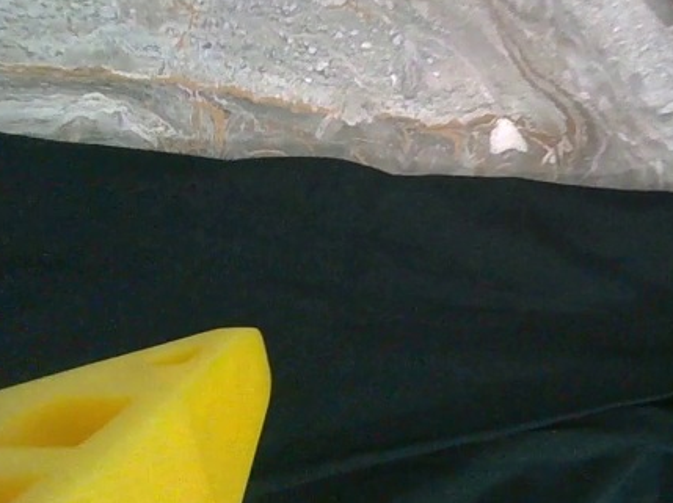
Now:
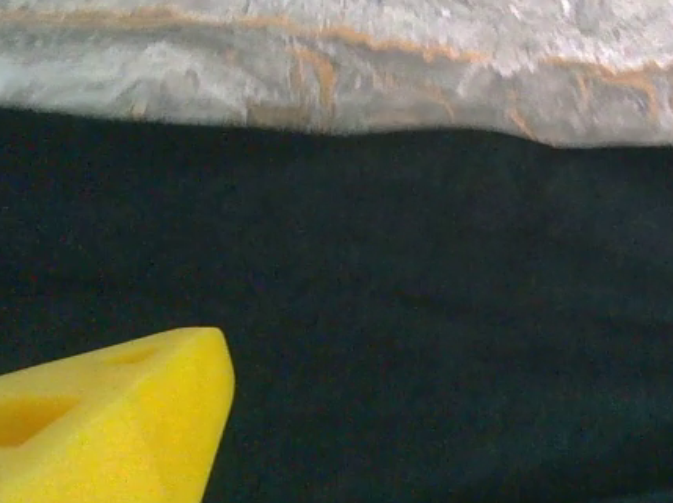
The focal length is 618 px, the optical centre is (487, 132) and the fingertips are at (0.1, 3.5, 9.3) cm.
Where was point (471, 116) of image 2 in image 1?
[325, 152]
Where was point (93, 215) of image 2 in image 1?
[40, 211]
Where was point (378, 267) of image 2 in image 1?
[260, 256]
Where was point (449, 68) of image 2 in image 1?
[310, 118]
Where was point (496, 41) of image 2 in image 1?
[344, 101]
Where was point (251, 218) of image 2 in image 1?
[163, 217]
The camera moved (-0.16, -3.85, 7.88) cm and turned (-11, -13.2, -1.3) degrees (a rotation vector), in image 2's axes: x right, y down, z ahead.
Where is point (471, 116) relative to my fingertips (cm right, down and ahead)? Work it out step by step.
Match in image 1: (325, 152)
Lens distortion: small
With the camera's turn undone = (325, 152) rotated by (11, 13.2, 1.3) degrees = (471, 31)
Shift in y = 31 - 116 = -85 px
Pixels from centre = 31 - 132 = -101 px
Depth = (focal length * move down - pixels from centre * move ahead) / shift = (618 * (-3.85) - (-101) * 7.88) / (-85) = (-2379.3 - (-795.88)) / (-85) = -1583.42 / (-85) = 18.6 cm
Right of the camera = (x - centre x) * depth / focal length = (471 - 487) * 18.6 / 618 = -0.5 cm
Down from the camera = (y - centre y) * depth / focal length = (116 - 132) * 18.6 / 618 = -0.5 cm
Offset = (right, down, depth) - fingertips = (-0.5, -0.5, 18.6) - (0.1, 3.5, 9.3) = (-0.6, -4.0, 9.3) cm
If I closed now, would that point be between the fingertips? no
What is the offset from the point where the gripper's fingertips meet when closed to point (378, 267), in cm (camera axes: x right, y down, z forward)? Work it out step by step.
Match in image 1: (260, 256)
Lens distortion: small
With the camera's turn undone = (260, 256) rotated by (11, 13.2, 1.3) degrees = (413, 129)
Shift in y = 129 - 267 = -138 px
Pixels from centre = 129 - 132 = -3 px
Depth = (focal length * move down - pixels from centre * move ahead) / shift = (618 * (-3.85) - (-3) * 7.88) / (-138) = (-2379.3 - (-23.64)) / (-138) = -2355.66 / (-138) = 17.1 cm
Right of the camera = (x - centre x) * depth / focal length = (378 - 487) * 17.1 / 618 = -3.0 cm
Down from the camera = (y - centre y) * depth / focal length = (267 - 132) * 17.1 / 618 = 3.7 cm
Offset = (right, down, depth) - fingertips = (-3.0, 3.7, 17.1) - (0.1, 3.5, 9.3) = (-3.1, 0.2, 7.8) cm
If I closed now, would that point be between the fingertips? no
